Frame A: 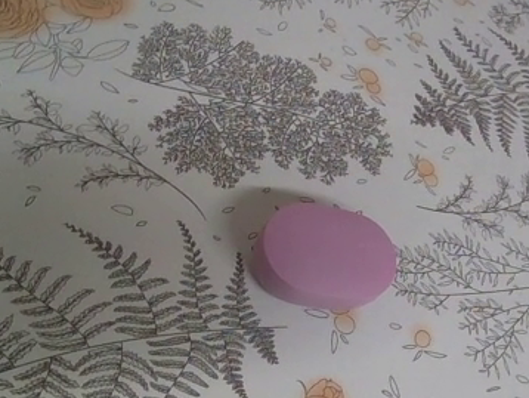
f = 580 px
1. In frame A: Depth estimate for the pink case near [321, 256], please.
About 23.4 centimetres
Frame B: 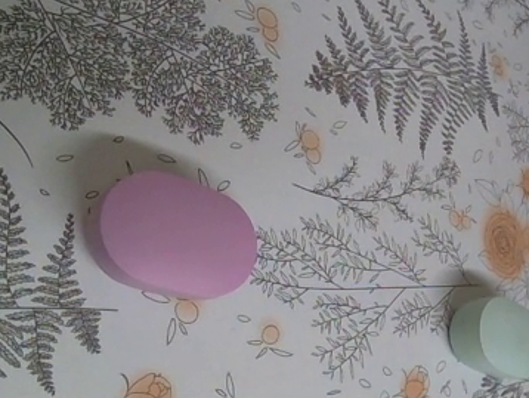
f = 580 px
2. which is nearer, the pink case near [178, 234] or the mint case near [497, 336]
The pink case
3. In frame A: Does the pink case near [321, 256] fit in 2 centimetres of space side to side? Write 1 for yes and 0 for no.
0
